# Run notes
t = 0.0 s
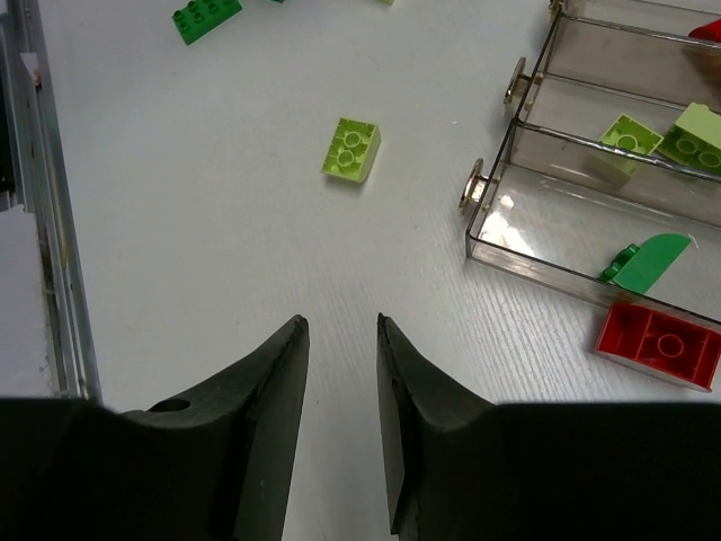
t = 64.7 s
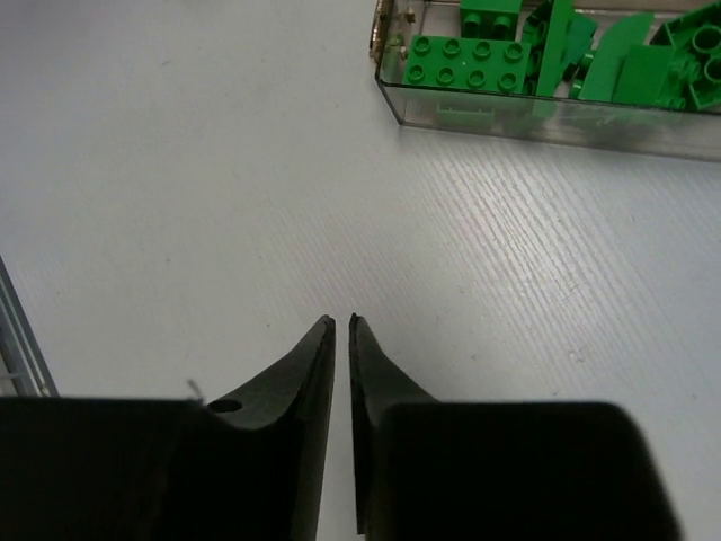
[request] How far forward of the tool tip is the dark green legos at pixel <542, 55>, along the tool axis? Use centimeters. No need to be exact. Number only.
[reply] 15
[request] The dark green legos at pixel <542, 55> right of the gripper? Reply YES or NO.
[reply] YES
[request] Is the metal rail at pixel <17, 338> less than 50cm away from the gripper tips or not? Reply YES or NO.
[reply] YES
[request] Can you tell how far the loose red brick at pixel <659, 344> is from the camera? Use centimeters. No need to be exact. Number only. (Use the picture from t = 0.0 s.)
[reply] 25
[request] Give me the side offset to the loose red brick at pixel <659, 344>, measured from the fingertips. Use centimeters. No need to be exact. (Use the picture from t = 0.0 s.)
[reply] right: 18
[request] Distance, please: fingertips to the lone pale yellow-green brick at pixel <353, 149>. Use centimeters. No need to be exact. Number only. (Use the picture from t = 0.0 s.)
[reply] 22
